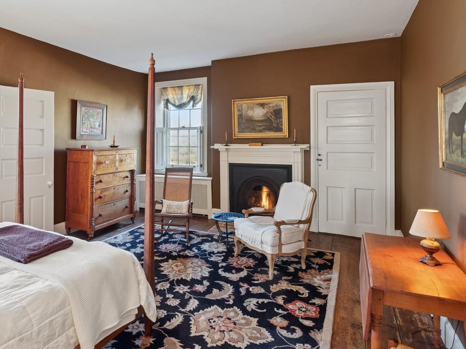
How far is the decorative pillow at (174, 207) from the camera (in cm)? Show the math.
Endpoints: (162, 206), (189, 207)
Physical size ≈ 36.1 cm
Apparent size = √((189 − 162)² + (207 − 206)²) = 27 px
Focal length ≈ 300 px
Distance = focal length × physical size / apparent size = 300 × 36.1 / 27 = 401.1 cm
